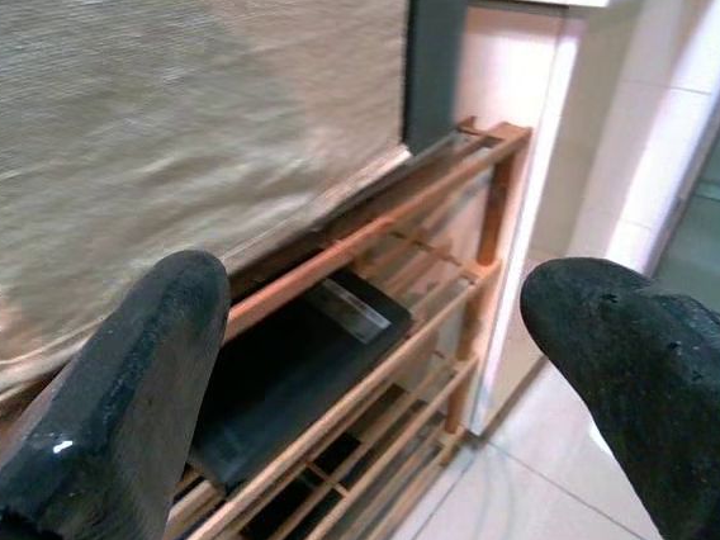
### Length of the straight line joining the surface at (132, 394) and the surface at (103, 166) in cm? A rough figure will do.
20 centimetres

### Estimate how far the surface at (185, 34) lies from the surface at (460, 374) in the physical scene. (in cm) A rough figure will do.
approx 67 centimetres

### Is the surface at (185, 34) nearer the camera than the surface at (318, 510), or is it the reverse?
The closer one is the surface at (185, 34).

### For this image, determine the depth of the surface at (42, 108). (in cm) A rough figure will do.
Its depth is about 20 centimetres.

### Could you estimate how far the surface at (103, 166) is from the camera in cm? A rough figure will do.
Somewhere near 23 centimetres.

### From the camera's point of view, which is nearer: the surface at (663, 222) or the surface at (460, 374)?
Should be the surface at (460, 374).

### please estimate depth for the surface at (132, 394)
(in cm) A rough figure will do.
Looks like 6 centimetres.

